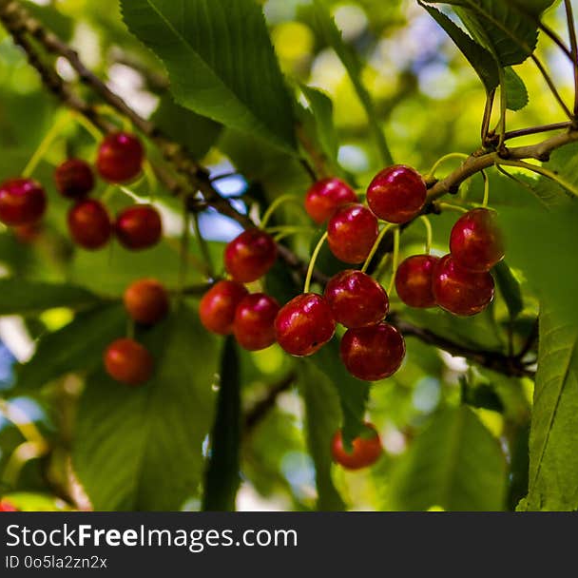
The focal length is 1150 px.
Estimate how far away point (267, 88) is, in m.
0.41
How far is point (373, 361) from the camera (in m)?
0.34
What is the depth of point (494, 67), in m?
0.33
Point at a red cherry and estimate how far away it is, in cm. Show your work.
Pixel: (373, 351)
Edges: (341, 356), (404, 346)
Span in the image = √((404 − 341)² + (356 − 346)²) = 64 px
Actual span ≈ 1.9 cm
Depth = focal length × actual span / span in the image = 1150 × 1.9 / 64 = 34.1 cm
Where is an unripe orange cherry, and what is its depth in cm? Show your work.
Pixel: (359, 450)
Edges: (332, 456), (380, 443)
Span in the image = √((380 − 332)² + (456 − 443)²) = 50 px
Actual span ≈ 2.1 cm
Depth = focal length × actual span / span in the image = 1150 × 2.1 / 50 = 48.3 cm
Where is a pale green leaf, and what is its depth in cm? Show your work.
Pixel: (149, 424)
Edges: (107, 510), (197, 316)
Span in the image = √((197 − 107)² + (510 − 316)²) = 214 px
Actual span ≈ 8.9 cm
Depth = focal length × actual span / span in the image = 1150 × 8.9 / 214 = 47.8 cm
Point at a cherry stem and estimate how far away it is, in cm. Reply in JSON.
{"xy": [545, 174], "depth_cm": 30.0}
